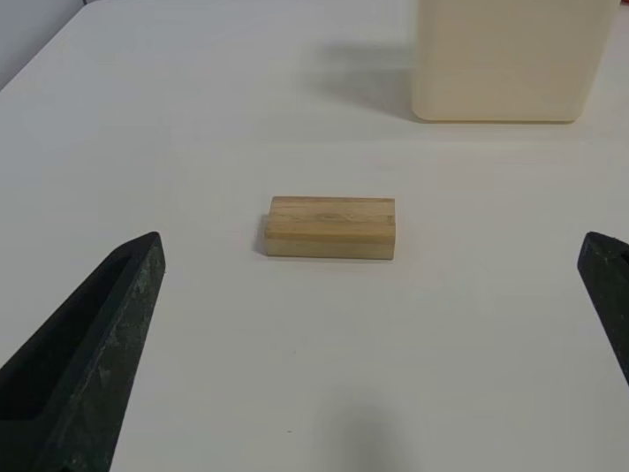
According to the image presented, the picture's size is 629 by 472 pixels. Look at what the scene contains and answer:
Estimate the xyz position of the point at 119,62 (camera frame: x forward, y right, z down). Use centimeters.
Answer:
(47.7, -16.0, -14.2)

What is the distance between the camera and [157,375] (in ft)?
0.752

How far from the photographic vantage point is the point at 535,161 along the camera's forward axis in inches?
13.27

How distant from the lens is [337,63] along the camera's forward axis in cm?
45.7

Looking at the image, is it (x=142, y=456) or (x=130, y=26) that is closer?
(x=142, y=456)

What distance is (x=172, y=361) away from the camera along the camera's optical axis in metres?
0.235

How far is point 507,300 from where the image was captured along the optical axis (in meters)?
0.251

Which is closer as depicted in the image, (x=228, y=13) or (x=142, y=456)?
(x=142, y=456)

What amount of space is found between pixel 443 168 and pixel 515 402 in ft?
0.527

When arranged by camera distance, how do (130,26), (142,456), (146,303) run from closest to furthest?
(146,303), (142,456), (130,26)

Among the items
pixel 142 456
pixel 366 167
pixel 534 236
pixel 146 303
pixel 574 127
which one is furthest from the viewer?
pixel 574 127

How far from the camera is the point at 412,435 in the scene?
20.3cm

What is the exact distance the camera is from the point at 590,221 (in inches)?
11.52

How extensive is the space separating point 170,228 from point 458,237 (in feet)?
0.490

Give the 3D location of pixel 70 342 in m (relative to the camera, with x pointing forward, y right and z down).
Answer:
(0.090, -0.039, 0.017)

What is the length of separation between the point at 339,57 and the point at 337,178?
0.174 meters

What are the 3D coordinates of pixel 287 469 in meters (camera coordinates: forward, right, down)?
(0.195, -0.009, 0.082)

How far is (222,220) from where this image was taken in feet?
1.007

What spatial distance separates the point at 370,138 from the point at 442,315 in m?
0.154

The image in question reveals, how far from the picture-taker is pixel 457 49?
0.339m

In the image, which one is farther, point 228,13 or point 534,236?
point 228,13
